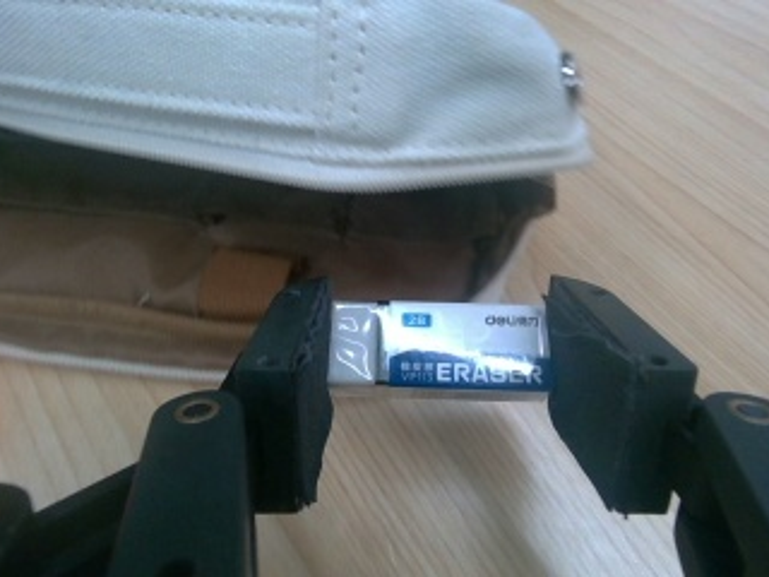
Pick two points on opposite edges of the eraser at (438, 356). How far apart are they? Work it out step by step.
Real size: about 1.6 cm
Edges: (437, 398), (440, 304)
Size in pixels = sqrt((440 - 437)^2 + (398 - 304)^2) = 94 px
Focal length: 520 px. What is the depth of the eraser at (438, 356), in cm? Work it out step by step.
Distance = focal length * real size / size in pixels = 520 * 1.6 / 94 = 8.9 cm
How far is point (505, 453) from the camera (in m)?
0.14
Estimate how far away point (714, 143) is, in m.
0.18
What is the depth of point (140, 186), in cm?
17.4
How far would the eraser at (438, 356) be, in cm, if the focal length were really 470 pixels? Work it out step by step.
Distance = focal length * real size / size in pixels = 470 * 1.6 / 94 = 8.0 cm
